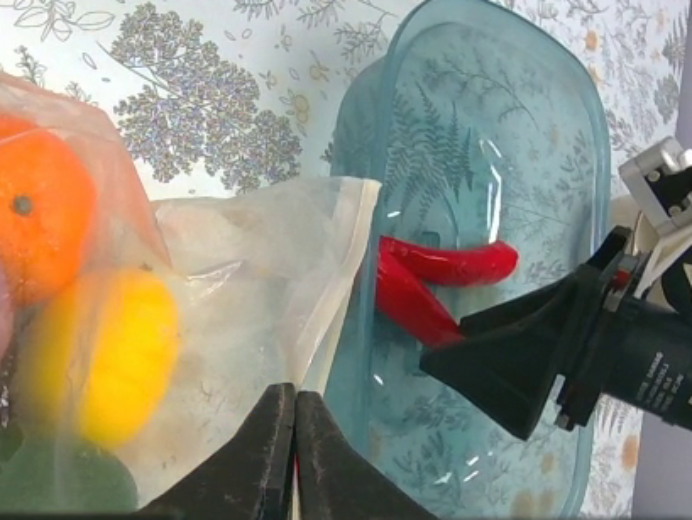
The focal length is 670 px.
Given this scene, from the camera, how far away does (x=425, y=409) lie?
493 mm

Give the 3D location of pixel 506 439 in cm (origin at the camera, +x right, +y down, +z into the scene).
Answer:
(13.8, 15.5, 56.8)

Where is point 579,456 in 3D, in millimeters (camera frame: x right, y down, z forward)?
(224, 189, 637)

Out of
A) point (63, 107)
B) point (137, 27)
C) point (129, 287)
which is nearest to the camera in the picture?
point (129, 287)

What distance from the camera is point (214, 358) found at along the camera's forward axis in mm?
311

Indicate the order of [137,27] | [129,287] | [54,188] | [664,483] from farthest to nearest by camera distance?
[664,483]
[137,27]
[129,287]
[54,188]

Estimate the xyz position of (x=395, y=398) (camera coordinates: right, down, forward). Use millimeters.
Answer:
(35, 99, 470)

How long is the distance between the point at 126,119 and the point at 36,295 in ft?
0.408

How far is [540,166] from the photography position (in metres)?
0.605

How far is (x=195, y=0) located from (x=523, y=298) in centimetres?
26.5

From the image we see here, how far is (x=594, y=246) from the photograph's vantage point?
646 mm

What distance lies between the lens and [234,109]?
383 mm

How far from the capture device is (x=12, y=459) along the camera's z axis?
0.772 feet

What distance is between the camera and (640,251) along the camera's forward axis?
0.376m

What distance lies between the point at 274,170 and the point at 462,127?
188 mm

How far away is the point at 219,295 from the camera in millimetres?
318

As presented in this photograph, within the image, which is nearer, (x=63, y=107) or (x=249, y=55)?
(x=63, y=107)

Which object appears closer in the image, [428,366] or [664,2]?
[428,366]

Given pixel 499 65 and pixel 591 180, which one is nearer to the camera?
pixel 499 65

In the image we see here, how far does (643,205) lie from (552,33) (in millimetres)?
326

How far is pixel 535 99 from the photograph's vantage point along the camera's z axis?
1.973ft

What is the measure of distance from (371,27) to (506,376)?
246 mm

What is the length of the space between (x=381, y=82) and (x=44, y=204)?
19.1 centimetres
